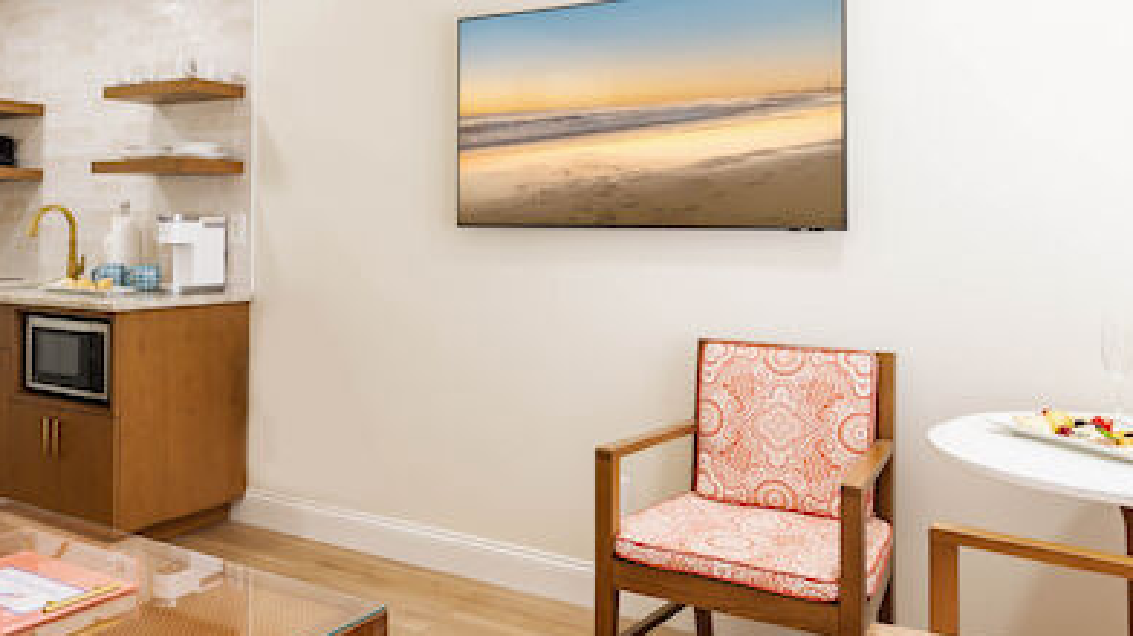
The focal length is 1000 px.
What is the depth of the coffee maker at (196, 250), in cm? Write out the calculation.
Endpoints: (192, 216), (192, 293)
Real size ≈ 31.6 cm
Size in the image = 293 - 216 = 77 px
Depth = focal length * real size / size in the image = 1000 * 31.6 / 77 = 410.4 cm
